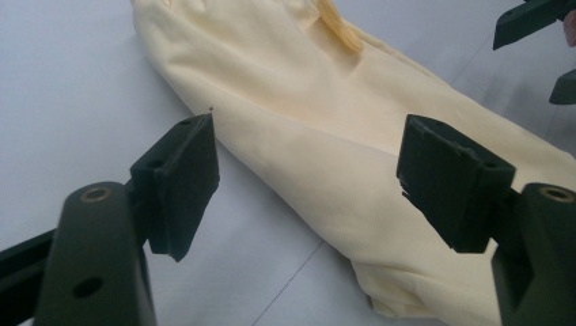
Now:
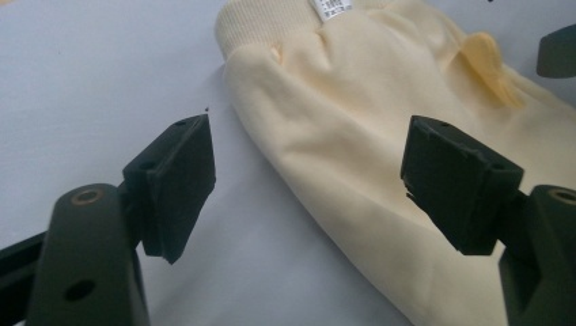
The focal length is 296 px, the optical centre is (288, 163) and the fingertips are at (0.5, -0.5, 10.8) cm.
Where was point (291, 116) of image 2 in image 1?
[174, 40]
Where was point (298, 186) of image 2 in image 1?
[187, 96]
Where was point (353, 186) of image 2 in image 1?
[235, 94]
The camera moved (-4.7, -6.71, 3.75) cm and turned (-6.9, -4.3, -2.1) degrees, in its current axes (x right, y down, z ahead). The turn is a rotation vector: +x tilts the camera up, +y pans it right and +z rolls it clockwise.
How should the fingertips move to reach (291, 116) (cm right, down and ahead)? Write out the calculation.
Match in image 1: (174, 40)
Lens distortion: small
Without the rotation = (174, 40) rotated by (6.9, 4.3, 2.1) degrees = (198, -4)
Shift in y = -4 − 116 = -120 px
Pixels from centre = -4 − 163 = -167 px
Depth = (focal length × move down − pixels from centre × move ahead) / shift = (296 × (-6.71) − (-167) × 3.75) / (-120) = (-1986.16 − (-626.25)) / (-120) = -1359.91 / (-120) = 11.3 cm
Right of the camera = (x − centre x) × depth / focal length = (291 − 288) × 11.3 / 296 = 0.1 cm
Down from the camera = (y − centre y) × depth / focal length = (116 − 163) × 11.3 / 296 = -1.8 cm
Offset = (right, down, depth) − fingertips = (0.1, -1.8, 11.3) − (0.5, -0.5, 10.8) = (-0.4, -1.3, 0.5) cm
Between the fingers? maybe
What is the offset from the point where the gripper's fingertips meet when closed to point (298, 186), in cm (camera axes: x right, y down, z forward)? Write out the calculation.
Match in image 1: (187, 96)
Lens distortion: small
Without the rotation = (187, 96) rotated by (6.9, 4.3, 2.1) degrees = (211, 56)
Shift in y = 56 − 186 = -130 px
Pixels from centre = 56 − 163 = -107 px
Depth = (focal length × move down − pixels from centre × move ahead) / shift = (296 × (-6.71) − (-107) × 3.75) / (-130) = (-1986.16 − (-401.25)) / (-130) = -1584.91 / (-130) = 12.2 cm
Right of the camera = (x − centre x) × depth / focal length = (298 − 288) × 12.2 / 296 = 0.4 cm
Down from the camera = (y − centre y) × depth / focal length = (186 − 163) × 12.2 / 296 = 0.9 cm
Offset = (right, down, depth) − fingertips = (0.4, 0.9, 12.2) − (0.5, -0.5, 10.8) = (-0.1, 1.4, 1.4) cm
Between the fingers? maybe
